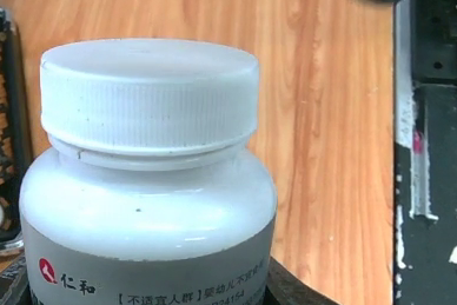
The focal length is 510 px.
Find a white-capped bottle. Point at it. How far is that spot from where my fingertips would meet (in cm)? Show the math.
Where the fingertips would meet: pixel (150, 250), depth ~ 14.9 cm
White-capped bottle: pixel (147, 198), depth ~ 8.0 cm
Forward = object depth - fingertip depth = 8.0 - 14.9 = -6.9 cm
Right of the fingertips ~ 0.0 cm
Down from the fingertips ~ -1.6 cm
Straight-line distance = sqrt(forward**2 + right**2 + down**2) = sqrt((-6.9)**2 + 0.0**2 + (-1.6)**2) = 7.1 cm
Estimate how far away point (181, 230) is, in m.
0.079
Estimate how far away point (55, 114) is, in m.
0.082
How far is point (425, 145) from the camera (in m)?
0.357
